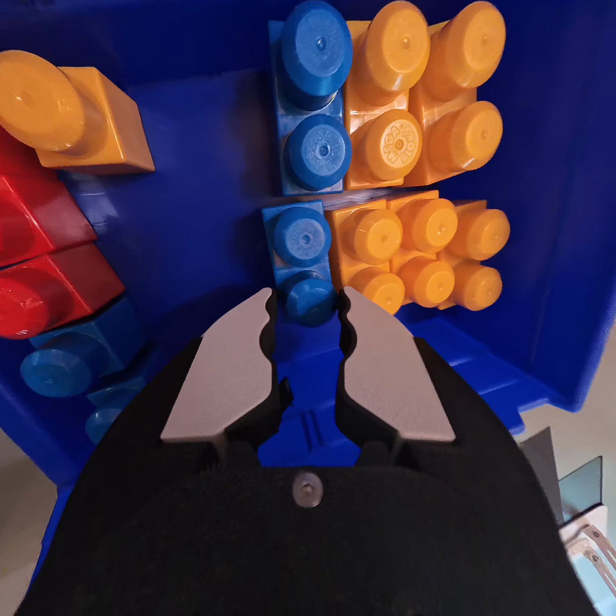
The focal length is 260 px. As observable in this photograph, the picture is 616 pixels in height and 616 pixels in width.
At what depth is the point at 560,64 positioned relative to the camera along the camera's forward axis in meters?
0.11

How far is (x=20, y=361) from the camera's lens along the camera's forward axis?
0.13 m

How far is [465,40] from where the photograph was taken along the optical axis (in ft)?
0.33

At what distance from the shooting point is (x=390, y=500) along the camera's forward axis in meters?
0.05

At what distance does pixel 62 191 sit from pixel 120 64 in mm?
66

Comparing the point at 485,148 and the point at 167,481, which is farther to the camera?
the point at 485,148

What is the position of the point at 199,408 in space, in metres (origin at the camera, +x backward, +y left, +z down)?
(-0.069, 0.029, 0.027)

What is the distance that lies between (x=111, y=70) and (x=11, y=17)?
0.04m

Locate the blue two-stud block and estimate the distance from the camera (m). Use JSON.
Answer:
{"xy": [300, 253], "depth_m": 0.119}

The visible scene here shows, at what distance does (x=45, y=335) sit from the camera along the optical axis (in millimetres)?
127

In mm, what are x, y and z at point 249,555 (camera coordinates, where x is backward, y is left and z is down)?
(-42, 9, 40)

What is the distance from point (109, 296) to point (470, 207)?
0.681 feet

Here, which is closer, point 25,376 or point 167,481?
point 167,481

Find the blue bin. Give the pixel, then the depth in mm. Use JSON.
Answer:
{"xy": [200, 166], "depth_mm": 146}

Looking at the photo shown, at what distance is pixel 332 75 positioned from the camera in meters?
0.10

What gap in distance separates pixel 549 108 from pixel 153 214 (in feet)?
0.66

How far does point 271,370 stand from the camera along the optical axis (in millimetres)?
80

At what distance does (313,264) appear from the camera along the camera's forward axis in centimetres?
12.5
